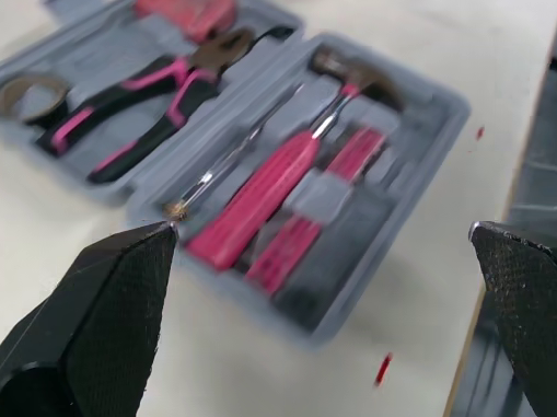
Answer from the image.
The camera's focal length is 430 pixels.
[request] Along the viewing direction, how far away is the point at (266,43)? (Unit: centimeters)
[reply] Approximately 29.6 centimeters
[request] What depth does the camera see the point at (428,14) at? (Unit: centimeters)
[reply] Approximately 36.6 centimeters
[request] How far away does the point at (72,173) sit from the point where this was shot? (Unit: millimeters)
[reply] Approximately 226 millimeters
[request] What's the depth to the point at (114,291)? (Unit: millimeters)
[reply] Approximately 69 millimeters
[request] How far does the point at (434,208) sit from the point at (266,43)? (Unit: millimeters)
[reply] Approximately 158 millimeters
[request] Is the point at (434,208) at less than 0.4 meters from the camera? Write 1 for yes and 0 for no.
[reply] 1
